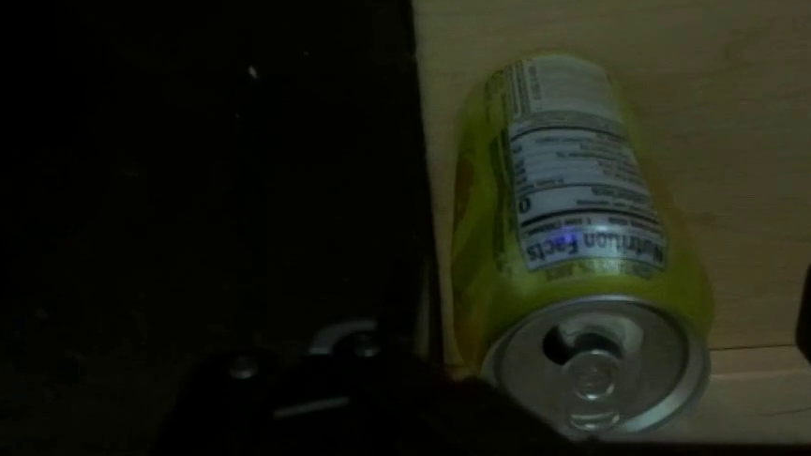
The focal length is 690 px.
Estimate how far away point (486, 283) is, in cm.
16.8
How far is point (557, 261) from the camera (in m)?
0.160
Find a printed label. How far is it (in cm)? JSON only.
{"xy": [586, 205], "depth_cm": 17.0}
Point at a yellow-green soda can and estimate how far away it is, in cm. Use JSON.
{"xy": [581, 320], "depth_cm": 16.0}
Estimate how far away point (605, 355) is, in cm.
16.2
